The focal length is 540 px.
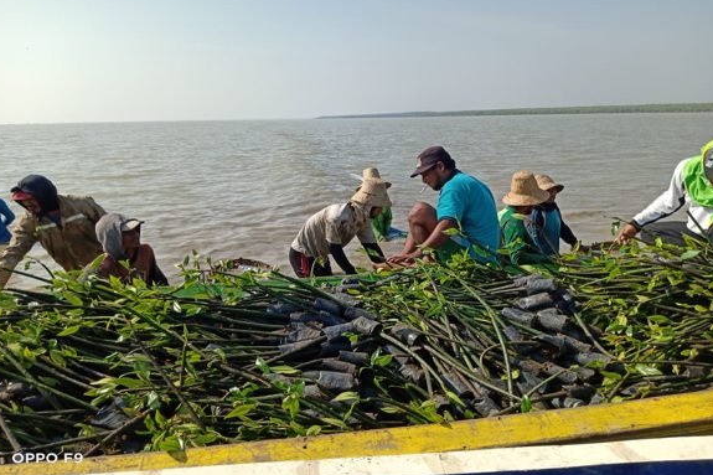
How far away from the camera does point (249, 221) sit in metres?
11.3

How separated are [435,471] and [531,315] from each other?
44.0 inches

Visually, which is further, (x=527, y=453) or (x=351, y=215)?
(x=351, y=215)

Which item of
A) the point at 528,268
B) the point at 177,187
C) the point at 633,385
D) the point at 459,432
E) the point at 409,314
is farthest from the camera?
the point at 177,187

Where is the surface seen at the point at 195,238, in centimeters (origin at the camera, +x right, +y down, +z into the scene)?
(-297, 2, 999)

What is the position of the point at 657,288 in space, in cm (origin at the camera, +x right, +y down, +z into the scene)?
(134, 23, 241)

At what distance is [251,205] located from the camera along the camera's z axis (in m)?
13.0

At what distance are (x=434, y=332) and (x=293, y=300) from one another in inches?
26.3

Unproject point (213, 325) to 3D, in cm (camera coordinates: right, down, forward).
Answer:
(-62, 38, 234)

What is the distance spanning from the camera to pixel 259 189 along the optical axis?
15469 millimetres

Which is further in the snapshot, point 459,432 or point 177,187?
point 177,187

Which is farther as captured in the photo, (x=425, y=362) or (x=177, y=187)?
(x=177, y=187)

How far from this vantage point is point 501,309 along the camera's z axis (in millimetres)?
2457

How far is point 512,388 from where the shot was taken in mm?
1896

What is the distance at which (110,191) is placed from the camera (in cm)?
1586

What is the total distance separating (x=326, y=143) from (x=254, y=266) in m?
30.3

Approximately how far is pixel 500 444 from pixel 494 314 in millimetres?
738

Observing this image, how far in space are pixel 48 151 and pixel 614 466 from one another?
3984 centimetres

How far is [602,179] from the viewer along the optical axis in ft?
51.4

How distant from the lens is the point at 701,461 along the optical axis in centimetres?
139

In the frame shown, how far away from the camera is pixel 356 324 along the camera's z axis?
7.24ft

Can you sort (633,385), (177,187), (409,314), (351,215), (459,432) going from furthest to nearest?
(177,187) > (351,215) > (409,314) > (633,385) > (459,432)

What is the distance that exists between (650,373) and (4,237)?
9.59m
